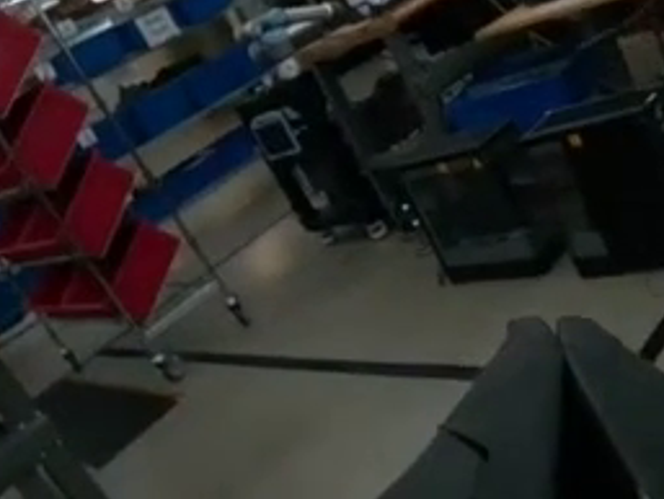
Query: What depth does the camera see the surface at x=174, y=456 at?
Result: 321 centimeters
Query: Say which is nearer to the lens: the surface at x=494, y=213 or the surface at x=148, y=73.
Result: the surface at x=494, y=213
Query: What distance separates the surface at x=337, y=19 from the camera?
Result: 397 centimeters
Query: What is the Euclidean distance between the surface at x=337, y=19 and the surface at x=122, y=477?
Result: 219 centimeters
Query: Give me the range from the camera to the surface at x=445, y=89.
Result: 366 centimeters
Query: Depth reading at the surface at x=122, y=477?
Result: 327 centimeters
